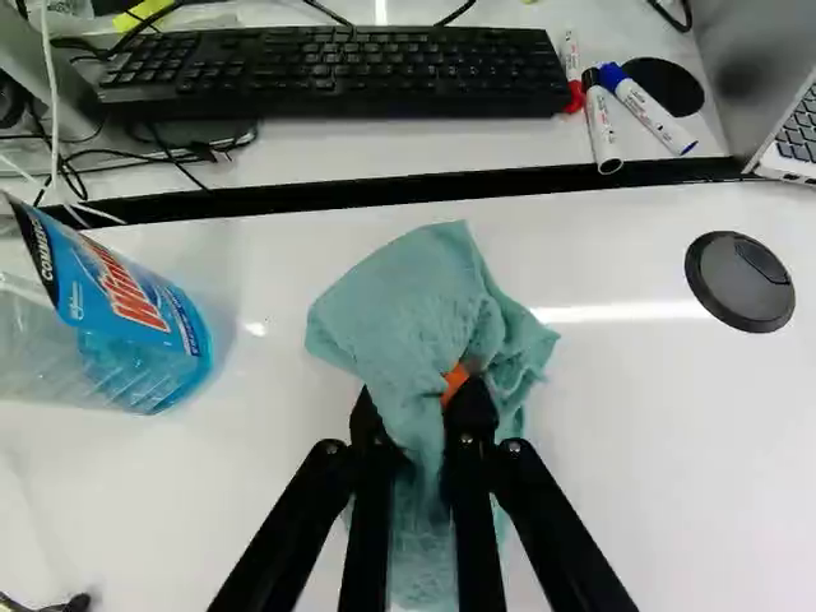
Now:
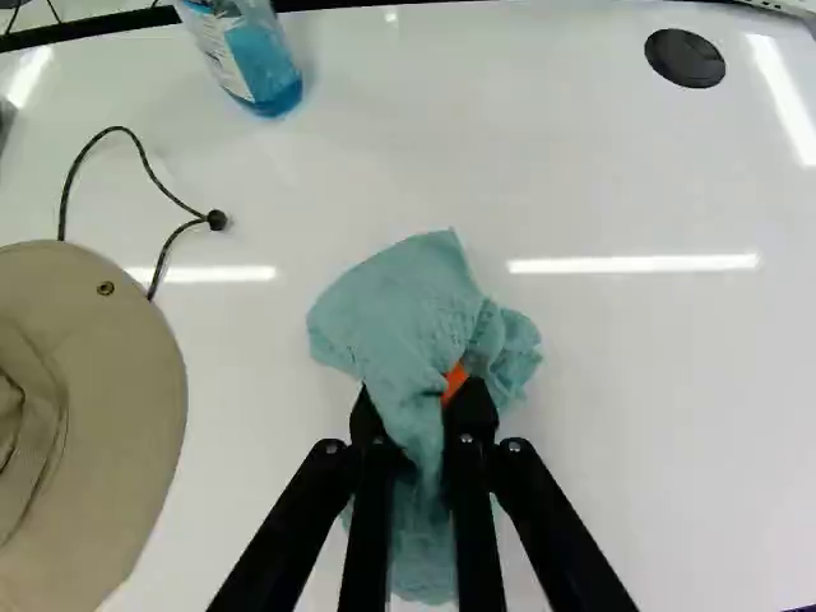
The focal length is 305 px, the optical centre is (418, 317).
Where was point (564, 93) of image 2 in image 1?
[581, 356]
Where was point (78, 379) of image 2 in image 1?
out of view
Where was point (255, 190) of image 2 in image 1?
[130, 549]
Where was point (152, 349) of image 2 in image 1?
out of view
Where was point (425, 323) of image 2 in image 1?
moved
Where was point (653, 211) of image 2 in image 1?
[725, 575]
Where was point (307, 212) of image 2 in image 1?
[203, 597]
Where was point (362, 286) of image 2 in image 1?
moved
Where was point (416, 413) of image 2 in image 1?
moved
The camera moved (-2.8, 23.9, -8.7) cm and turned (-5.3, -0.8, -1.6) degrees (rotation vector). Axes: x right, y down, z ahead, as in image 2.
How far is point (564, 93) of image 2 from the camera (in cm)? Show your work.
Match in image 1: (581, 356)
Lens distortion: small
Corrected for the turn = (581, 356) rotated by (5.3, 0.8, 1.6) degrees = (584, 332)
Shift in y = 332 - 93 = 239 px
Pixels from centre = 332 - 317 = 15 px
Depth = (focal length * move down - pixels from centre * move ahead) / shift = (305 * 23.9 - 15 * (-8.7)) / 239 = (7289.5 - (-130.5)) / 239 = 7420 / 239 = 31.0 cm
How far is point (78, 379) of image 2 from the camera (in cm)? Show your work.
Match in image 1: out of view, so can't triangulate
Estimated depth ~ 22.8 cm
